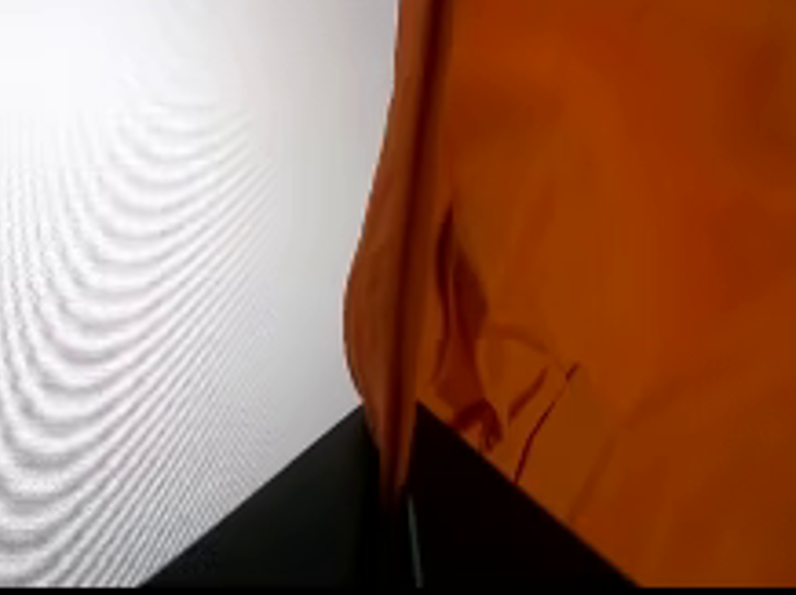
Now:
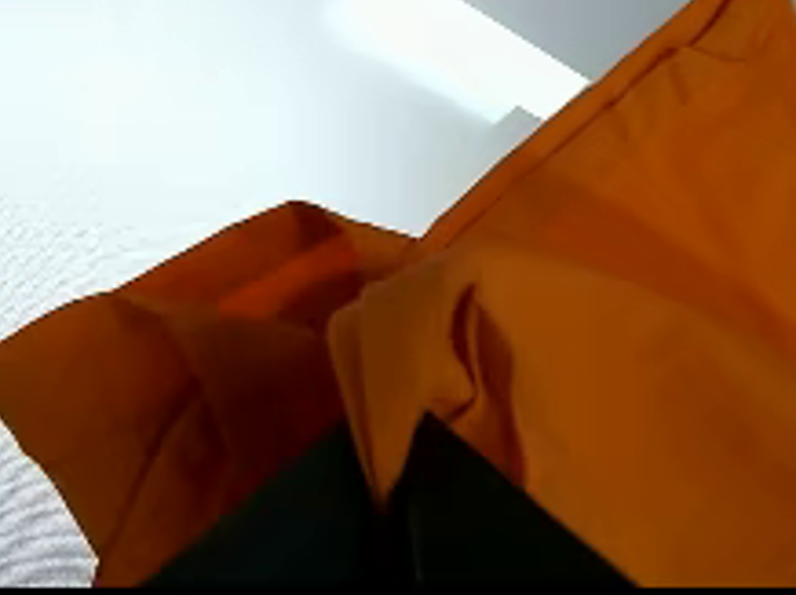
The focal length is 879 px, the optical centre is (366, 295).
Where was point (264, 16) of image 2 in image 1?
out of view
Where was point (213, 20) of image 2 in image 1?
out of view
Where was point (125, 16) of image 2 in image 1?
out of view
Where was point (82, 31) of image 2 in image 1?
out of view
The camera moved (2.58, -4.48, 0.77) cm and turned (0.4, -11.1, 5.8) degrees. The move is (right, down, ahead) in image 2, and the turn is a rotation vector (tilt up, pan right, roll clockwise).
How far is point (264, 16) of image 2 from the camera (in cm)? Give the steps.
In image 1: out of view, so can't triangulate
Depth ≈ 23.0 cm
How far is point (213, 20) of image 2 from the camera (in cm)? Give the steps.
In image 1: out of view, so can't triangulate
Depth ≈ 22.6 cm
